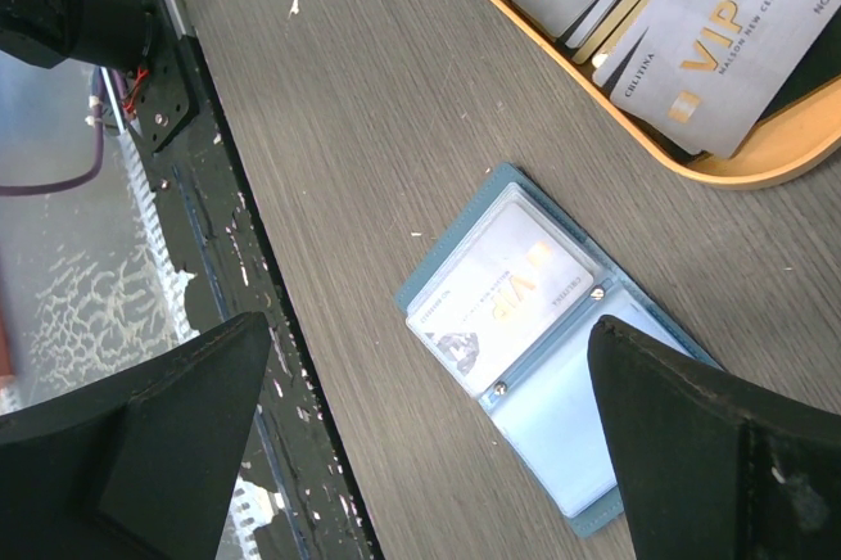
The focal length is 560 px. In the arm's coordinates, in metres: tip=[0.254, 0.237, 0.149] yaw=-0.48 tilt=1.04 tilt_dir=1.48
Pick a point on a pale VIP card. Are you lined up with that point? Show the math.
Pale VIP card: at (515, 283)
Where the gripper would land if lowered vertically: (577, 310)
Gap right in the image: about -0.029 m
Gap up in the image: about 0.013 m
Image right, in the arm's axes = (cos(yaw), sin(yaw)) = (cos(-0.48), sin(-0.48)) = (0.887, -0.462)
Image up, in the arm's axes = (-sin(yaw), cos(yaw)) = (0.462, 0.887)
Move = gap right * image right + gap up * image up = -0.029 * (0.887, -0.462) + 0.013 * (0.462, 0.887) = (-0.020, 0.025) m
Target = tip + move = (0.254, 0.237) + (-0.020, 0.025) = (0.234, 0.262) m
Length of the move = sqrt((-0.020)^2 + 0.025^2) = 0.032 m
Lined up (within 0.02 m)? 0.032 >= 0.02, so no
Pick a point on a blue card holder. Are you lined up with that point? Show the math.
Blue card holder: at (538, 405)
Where the gripper would land if lowered vertically: (577, 310)
Gap right in the image: about -0.022 m
Gap up in the image: about -0.047 m
Image right, in the arm's axes = (cos(yaw), sin(yaw)) = (cos(-0.48), sin(-0.48)) = (0.887, -0.462)
Image up, in the arm's axes = (-sin(yaw), cos(yaw)) = (0.462, 0.887)
Move = gap right * image right + gap up * image up = -0.022 * (0.887, -0.462) + (-0.047) * (0.462, 0.887) = (-0.041, -0.032) m
Target = tip + move = (0.254, 0.237) + (-0.041, -0.032) = (0.213, 0.205) m
Length of the move = sqrt((-0.041)^2 + (-0.032)^2) = 0.052 m
Lined up (within 0.02 m)? 0.052 >= 0.02, so no
